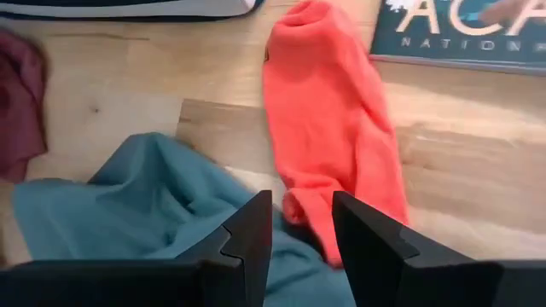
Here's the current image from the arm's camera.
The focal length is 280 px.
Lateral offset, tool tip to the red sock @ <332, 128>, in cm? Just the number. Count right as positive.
2.1
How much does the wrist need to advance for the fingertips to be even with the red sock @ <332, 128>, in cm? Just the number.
6.1
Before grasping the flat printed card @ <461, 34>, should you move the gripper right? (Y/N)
Y.
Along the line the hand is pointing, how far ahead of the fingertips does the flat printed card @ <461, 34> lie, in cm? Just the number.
6.2
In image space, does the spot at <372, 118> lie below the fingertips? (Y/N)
N.
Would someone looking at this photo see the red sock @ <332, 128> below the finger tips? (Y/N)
N.
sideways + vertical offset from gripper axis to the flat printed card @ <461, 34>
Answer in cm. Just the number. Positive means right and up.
[8.6, 6.4]
